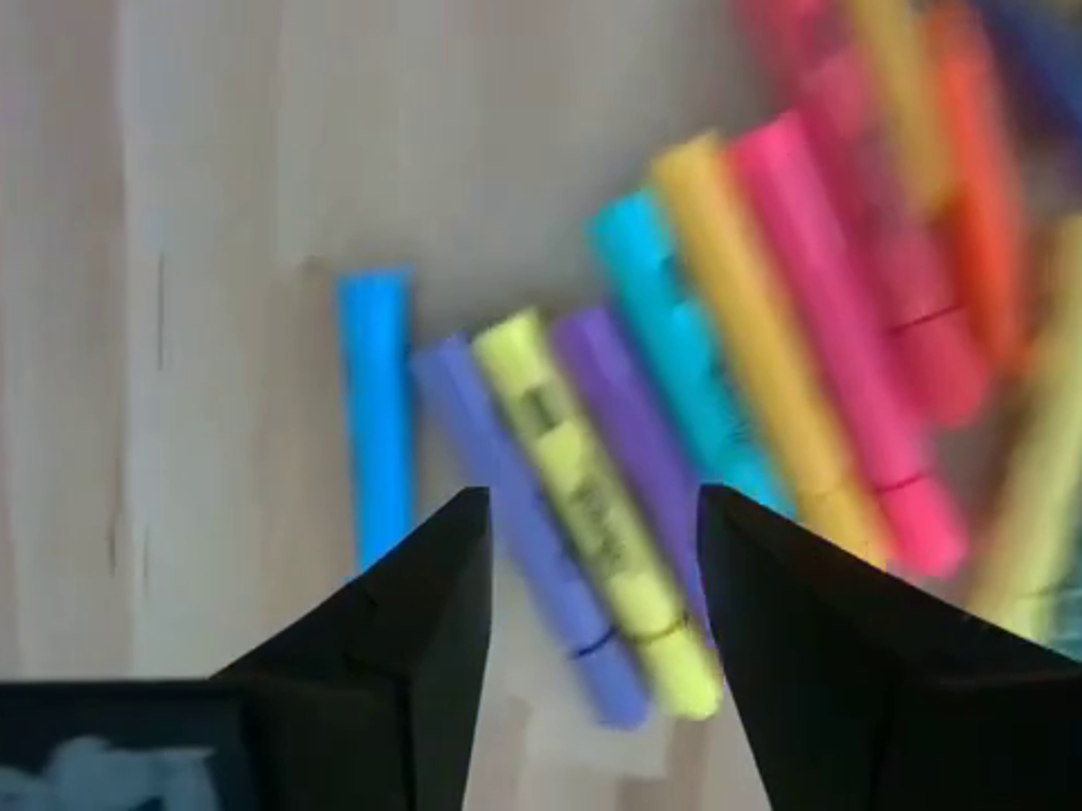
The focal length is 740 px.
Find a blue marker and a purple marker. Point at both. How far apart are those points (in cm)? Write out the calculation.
Blue marker: at (661, 312), depth ~ 17.6 cm
Purple marker: at (445, 372), depth ~ 19.0 cm
Difference across the image ~ 5.5 cm
Depth difference = 19.0 - 17.6 = 1.4 cm
Total distance = sqrt(difference across the image**2 + depth difference**2) = sqrt(5.5**2 + 1.4**2) = 5.7 cm
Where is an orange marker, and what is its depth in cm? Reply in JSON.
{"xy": [986, 212], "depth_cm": 16.3}
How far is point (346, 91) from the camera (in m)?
0.193
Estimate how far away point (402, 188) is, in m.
0.195
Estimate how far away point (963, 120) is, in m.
0.161
